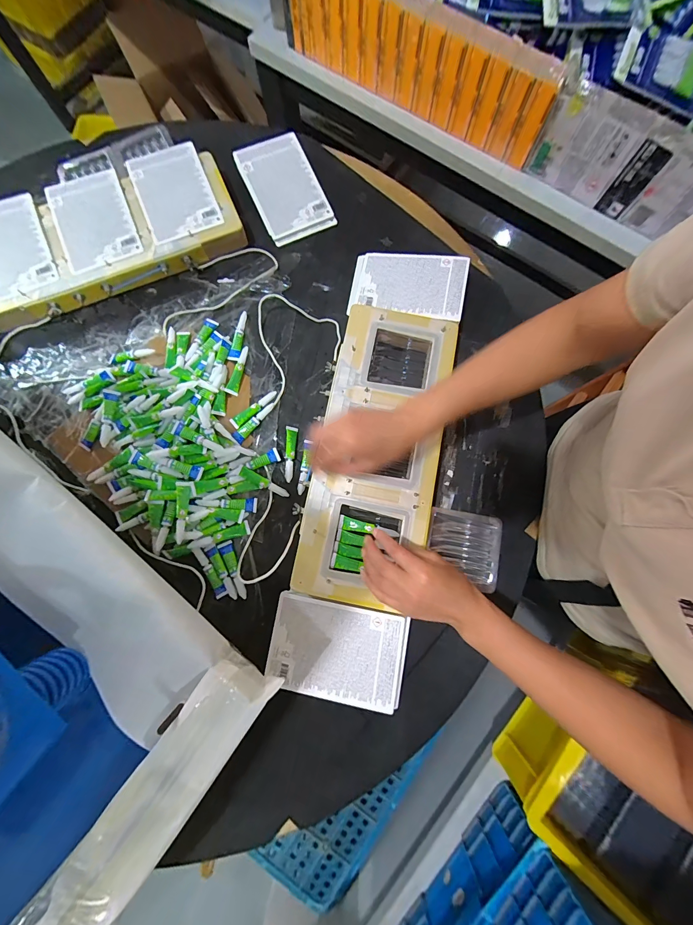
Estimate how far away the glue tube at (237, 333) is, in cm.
51.7
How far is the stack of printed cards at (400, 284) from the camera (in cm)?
52.3
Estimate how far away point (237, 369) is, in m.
0.497
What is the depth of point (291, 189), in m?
0.555
